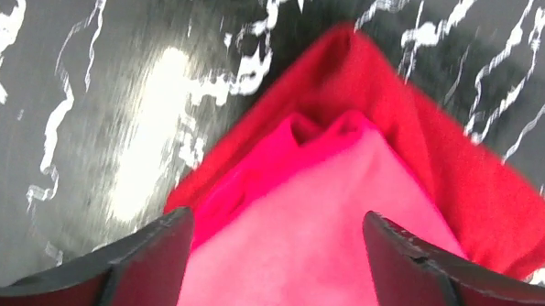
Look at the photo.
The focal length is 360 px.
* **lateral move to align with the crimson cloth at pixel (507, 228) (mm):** right by 155
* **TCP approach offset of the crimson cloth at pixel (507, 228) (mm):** 45
